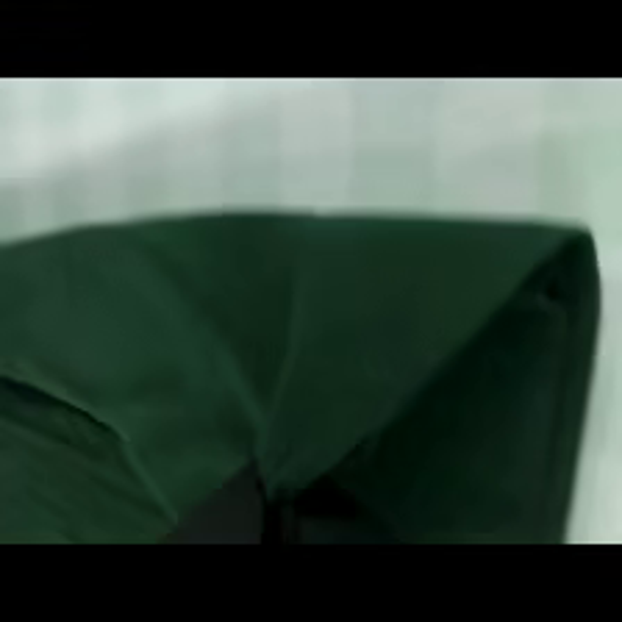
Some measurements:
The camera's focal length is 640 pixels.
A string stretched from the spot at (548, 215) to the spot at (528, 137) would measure 29 mm.
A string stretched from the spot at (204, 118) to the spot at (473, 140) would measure 149 mm.
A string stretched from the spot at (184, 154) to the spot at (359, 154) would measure 111 mm.
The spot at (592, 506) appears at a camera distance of 245 mm.
